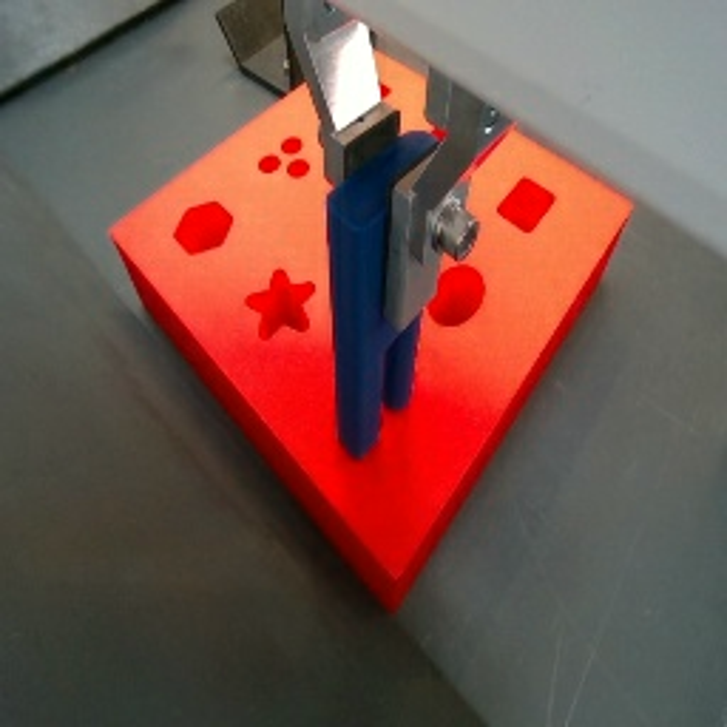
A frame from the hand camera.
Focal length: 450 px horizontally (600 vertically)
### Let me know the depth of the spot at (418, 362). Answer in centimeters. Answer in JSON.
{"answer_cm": 22.2}

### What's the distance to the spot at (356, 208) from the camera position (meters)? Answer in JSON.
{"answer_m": 0.121}

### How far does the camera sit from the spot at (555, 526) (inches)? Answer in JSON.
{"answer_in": 9.2}

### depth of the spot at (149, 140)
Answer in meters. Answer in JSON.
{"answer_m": 0.395}

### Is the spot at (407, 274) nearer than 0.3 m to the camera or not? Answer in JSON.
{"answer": true}

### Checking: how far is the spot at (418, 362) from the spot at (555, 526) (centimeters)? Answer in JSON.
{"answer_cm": 9.9}

